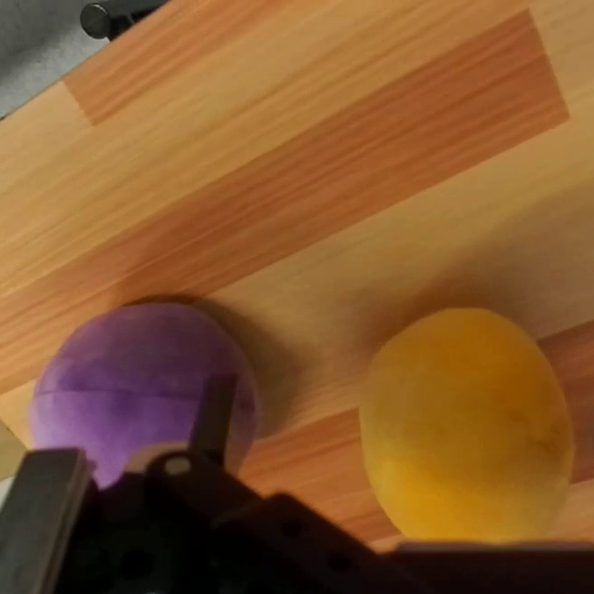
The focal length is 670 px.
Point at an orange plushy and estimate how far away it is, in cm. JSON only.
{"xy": [462, 435], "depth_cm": 16.8}
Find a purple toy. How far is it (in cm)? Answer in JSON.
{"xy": [127, 381], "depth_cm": 18.1}
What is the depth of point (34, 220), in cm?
21.3
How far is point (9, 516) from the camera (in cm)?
9.8
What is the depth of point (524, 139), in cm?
18.0
